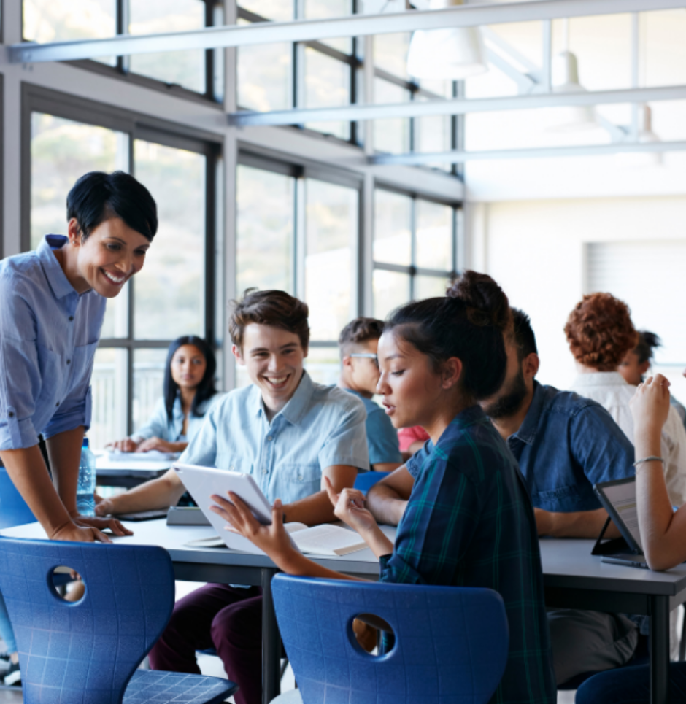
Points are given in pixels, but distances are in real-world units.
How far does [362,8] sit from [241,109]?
194 cm

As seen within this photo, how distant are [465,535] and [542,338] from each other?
8567 mm

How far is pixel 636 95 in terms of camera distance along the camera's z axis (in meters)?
5.25

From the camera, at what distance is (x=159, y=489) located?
8.38ft

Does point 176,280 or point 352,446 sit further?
point 176,280

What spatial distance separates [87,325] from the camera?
230 cm

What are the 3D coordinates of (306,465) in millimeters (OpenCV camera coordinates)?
(-98, 308, 2512)

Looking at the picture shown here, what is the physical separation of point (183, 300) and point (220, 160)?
0.99 m

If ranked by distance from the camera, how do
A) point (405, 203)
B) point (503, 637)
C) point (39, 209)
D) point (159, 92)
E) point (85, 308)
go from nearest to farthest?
1. point (503, 637)
2. point (85, 308)
3. point (39, 209)
4. point (159, 92)
5. point (405, 203)

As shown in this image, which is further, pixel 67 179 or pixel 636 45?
pixel 636 45

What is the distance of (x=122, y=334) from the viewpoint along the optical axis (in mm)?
5461

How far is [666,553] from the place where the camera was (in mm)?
1757

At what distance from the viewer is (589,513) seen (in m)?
2.10

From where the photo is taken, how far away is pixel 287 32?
3881mm

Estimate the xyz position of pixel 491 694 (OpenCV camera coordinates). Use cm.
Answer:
(22, 51, 139)

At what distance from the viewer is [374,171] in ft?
27.3

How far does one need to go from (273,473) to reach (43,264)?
83 centimetres

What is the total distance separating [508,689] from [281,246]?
5908 millimetres

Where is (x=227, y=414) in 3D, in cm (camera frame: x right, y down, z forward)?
(-33, 18, 266)

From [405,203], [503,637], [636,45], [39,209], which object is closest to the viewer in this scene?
[503,637]

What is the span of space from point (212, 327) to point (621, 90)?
2.97 m

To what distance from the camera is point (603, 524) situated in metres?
2.09

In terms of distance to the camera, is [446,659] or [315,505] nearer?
[446,659]
